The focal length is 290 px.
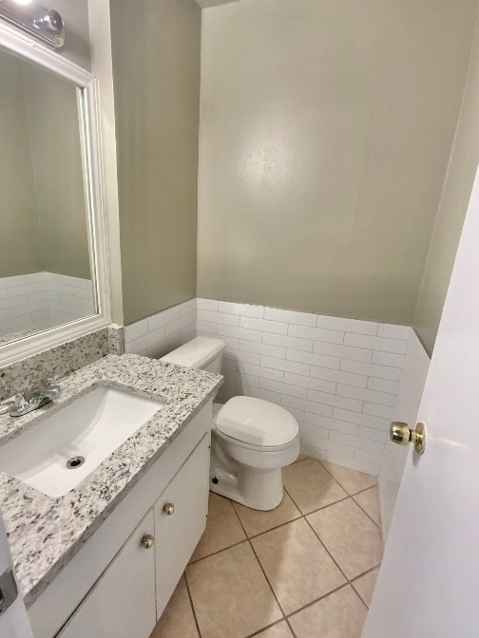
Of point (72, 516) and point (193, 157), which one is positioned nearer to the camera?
point (72, 516)

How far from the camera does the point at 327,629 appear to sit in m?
1.10

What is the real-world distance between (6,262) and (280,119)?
138 centimetres

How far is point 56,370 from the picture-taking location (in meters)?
1.02

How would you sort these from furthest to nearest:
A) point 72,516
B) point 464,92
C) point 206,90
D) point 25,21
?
point 206,90 → point 464,92 → point 25,21 → point 72,516

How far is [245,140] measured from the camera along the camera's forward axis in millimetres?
1474

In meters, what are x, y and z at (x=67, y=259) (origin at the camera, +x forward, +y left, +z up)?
(1.15, 0.71, 0.25)

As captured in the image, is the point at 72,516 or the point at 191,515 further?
the point at 191,515

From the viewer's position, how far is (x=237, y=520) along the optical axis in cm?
146

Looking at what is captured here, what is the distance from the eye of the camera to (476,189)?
20.8 inches

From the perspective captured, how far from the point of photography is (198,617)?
1111mm

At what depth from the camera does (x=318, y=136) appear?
137 cm

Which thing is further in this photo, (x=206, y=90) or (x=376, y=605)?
(x=206, y=90)

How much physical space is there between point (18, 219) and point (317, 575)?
6.04ft

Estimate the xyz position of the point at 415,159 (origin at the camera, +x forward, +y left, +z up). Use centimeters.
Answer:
(128, -79, 73)

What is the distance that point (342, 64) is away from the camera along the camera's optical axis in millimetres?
1266

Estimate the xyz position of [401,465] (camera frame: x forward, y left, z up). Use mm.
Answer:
(1288, -690, -622)

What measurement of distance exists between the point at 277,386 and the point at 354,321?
614 millimetres

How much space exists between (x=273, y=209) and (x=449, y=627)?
1.50 m

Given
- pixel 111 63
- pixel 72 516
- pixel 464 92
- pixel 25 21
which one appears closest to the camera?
pixel 72 516

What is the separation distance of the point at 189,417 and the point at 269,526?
937mm

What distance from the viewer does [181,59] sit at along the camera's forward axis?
1.30m

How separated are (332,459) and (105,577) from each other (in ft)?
4.73
